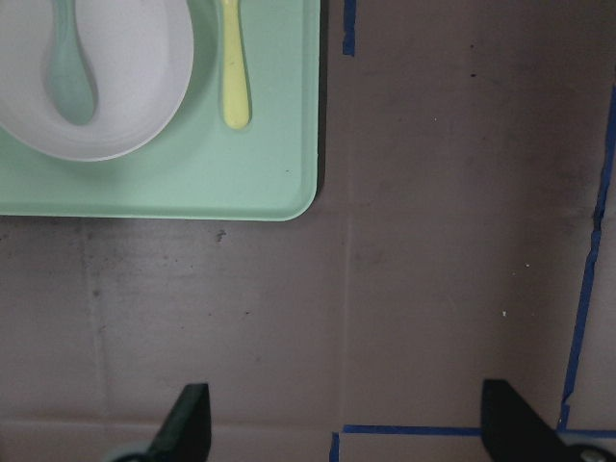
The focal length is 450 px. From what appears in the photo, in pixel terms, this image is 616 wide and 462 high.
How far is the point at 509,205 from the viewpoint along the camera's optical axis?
40.9 centimetres

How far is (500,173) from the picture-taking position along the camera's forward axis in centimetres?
40.2

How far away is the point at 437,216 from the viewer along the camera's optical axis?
41.3cm

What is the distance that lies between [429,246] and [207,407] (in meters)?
0.314

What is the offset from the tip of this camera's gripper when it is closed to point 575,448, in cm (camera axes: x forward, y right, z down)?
(-5.6, 5.0, -0.7)

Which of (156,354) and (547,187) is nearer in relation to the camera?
(547,187)

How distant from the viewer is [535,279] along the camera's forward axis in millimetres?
425

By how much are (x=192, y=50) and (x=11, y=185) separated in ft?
0.698

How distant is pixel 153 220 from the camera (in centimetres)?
41.7

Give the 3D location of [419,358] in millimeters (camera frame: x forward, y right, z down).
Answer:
(447, 110, 126)

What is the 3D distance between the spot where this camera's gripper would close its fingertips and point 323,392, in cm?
31.5

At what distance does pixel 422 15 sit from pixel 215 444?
461mm

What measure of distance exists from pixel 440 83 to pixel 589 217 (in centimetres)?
18.6

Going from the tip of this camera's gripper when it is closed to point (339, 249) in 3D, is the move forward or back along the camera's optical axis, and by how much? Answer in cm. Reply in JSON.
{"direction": "forward", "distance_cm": 26.1}

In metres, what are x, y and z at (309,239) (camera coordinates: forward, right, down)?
(0.419, 0.000, 0.006)

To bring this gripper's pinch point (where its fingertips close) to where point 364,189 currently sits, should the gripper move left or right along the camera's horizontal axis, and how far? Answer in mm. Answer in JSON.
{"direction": "right", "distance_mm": 38}

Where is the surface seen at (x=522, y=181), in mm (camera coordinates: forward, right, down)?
(404, 192, -46)

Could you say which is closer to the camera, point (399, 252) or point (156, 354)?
point (399, 252)

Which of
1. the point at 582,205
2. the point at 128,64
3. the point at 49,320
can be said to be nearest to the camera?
the point at 128,64

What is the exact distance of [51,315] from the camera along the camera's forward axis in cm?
43.9

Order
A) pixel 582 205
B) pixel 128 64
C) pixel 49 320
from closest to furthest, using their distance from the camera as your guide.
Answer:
pixel 128 64
pixel 582 205
pixel 49 320

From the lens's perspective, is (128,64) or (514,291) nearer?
(128,64)

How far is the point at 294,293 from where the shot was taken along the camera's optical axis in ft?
1.418

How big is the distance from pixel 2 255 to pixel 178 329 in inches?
7.12

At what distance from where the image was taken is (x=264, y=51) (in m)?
0.380

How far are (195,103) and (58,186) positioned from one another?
0.149m

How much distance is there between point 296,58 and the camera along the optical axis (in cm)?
38.1
